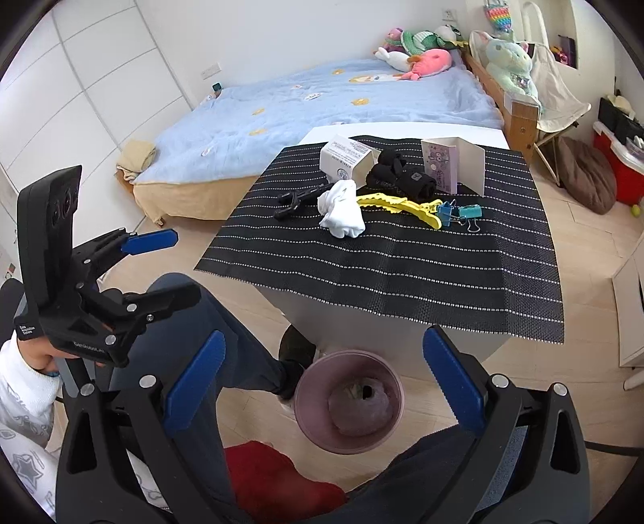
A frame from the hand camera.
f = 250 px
Give me the depth of the spot at pixel 473,91. Round it. Reply in plain English.
Answer:
48 cm.
Can you estimate how far the spot at pixel 451,144 is from the spot at pixel 158,232? Round it. Reply in plain English.
Answer:
approx 32 cm
distance camera the spot at pixel 451,144
Round it. Reply in plain English.
Answer:
About 22 cm from the camera.
